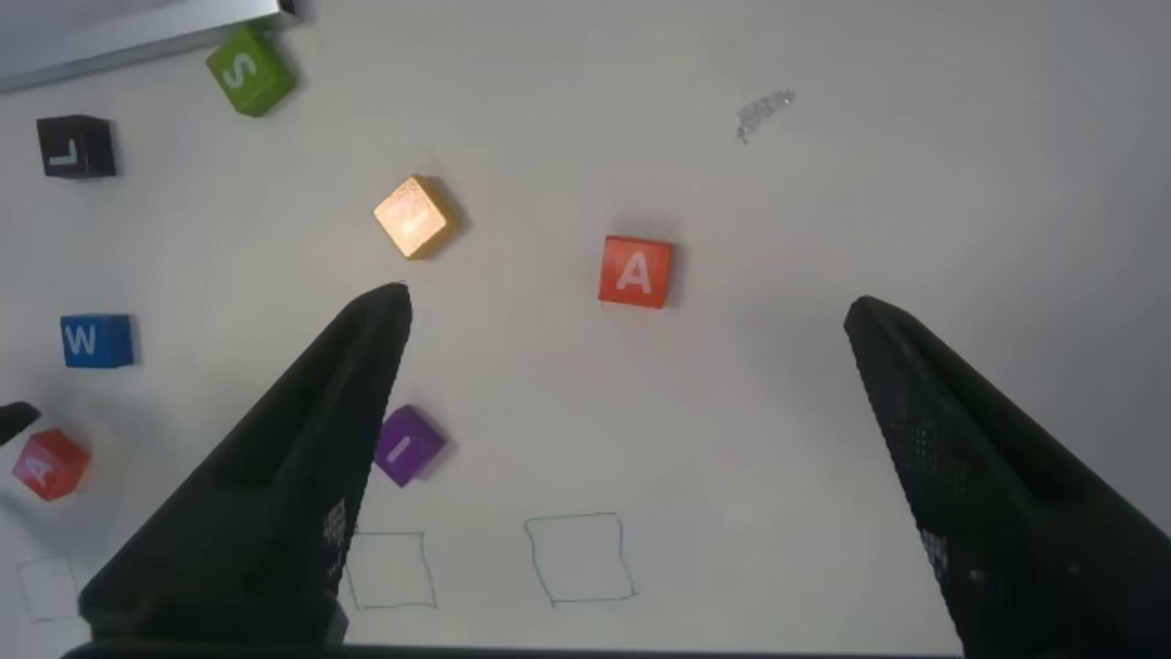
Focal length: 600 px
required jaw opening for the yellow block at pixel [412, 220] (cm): 3
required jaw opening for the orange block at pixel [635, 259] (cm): 3
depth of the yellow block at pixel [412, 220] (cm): 28
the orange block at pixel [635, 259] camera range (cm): 27
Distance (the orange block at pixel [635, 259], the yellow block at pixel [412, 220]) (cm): 11
